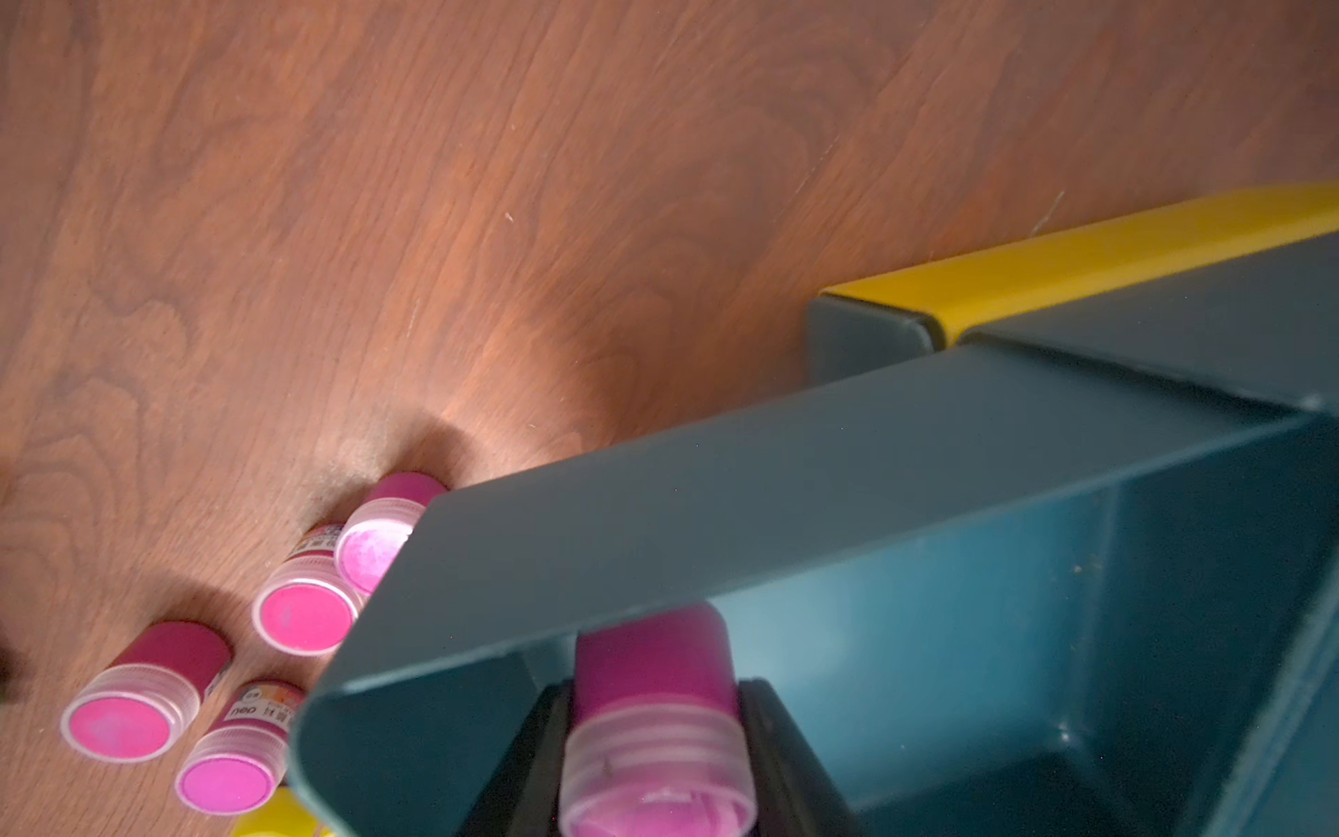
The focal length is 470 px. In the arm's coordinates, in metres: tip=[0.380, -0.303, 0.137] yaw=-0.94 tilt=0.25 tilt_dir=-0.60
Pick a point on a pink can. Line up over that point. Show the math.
Pink can: pixel (137, 707)
Going straight down, the gripper lands at: (595, 447)
Offset right in the image: about -0.172 m
Offset up in the image: about -0.068 m
Image right, in the arm's axes = (cos(yaw), sin(yaw)) = (cos(-0.94), sin(-0.94)) = (0.590, -0.808)
Image up, in the arm's axes = (-sin(yaw), cos(yaw)) = (0.808, 0.590)
Move = offset right * image right + offset up * image up = -0.172 * (0.590, -0.808) + (-0.068) * (0.808, 0.590) = (-0.156, 0.099) m
New position = tip + move = (0.380, -0.303) + (-0.156, 0.099) = (0.224, -0.204) m
Distance to move = sqrt((-0.156)^2 + 0.099^2) = 0.185 m
Lined up before the move (within 0.02 m)? 0.185 >= 0.02, so no
